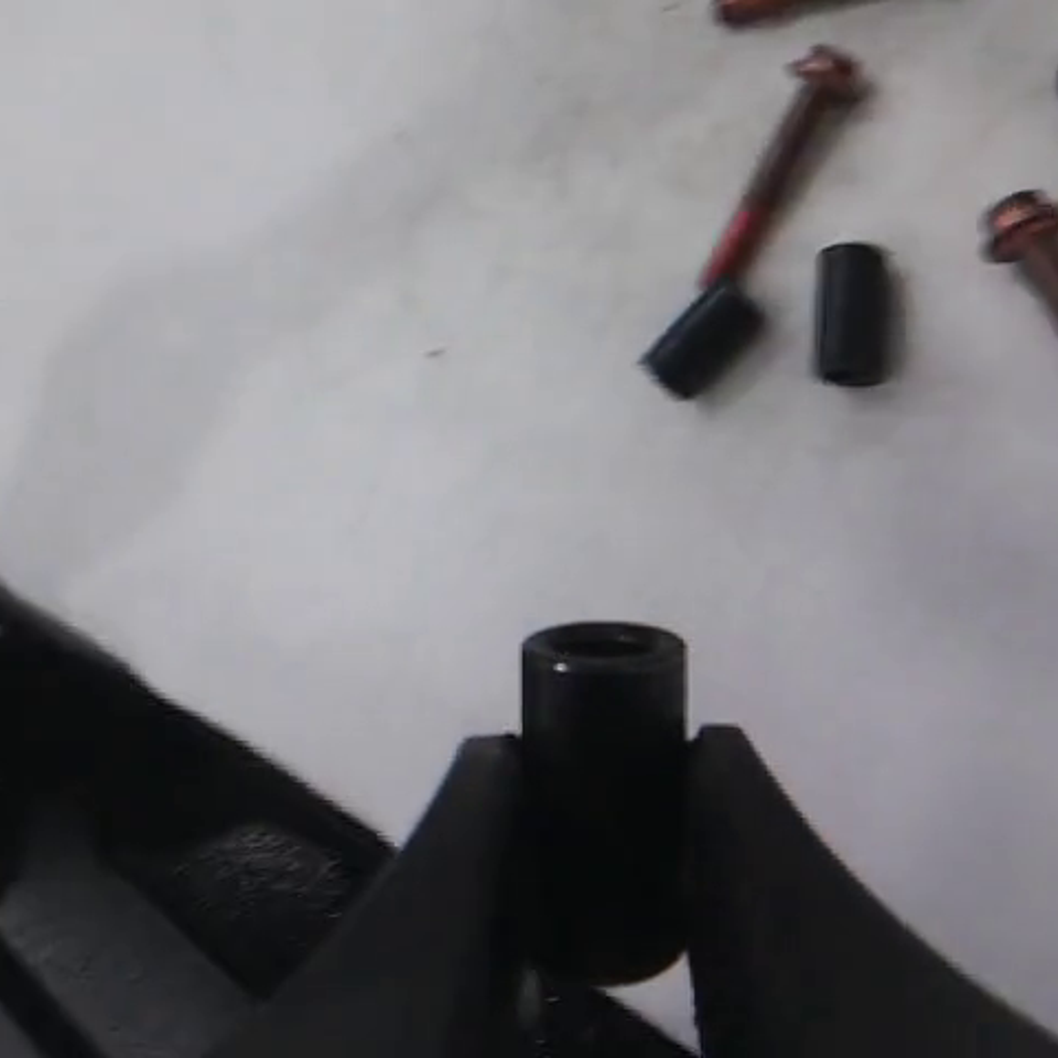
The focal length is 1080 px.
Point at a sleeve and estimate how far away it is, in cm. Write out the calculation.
Location: (605, 686)
Endpoints: (603, 622), (603, 986)
Size in the image = 986 - 622 = 364 px
Physical size ≈ 3.6 cm
Depth = focal length × physical size / size in the image = 1080 × 3.6 / 364 = 10.7 cm
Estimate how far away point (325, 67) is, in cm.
43.1
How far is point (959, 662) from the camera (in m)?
0.250
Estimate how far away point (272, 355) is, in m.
0.418
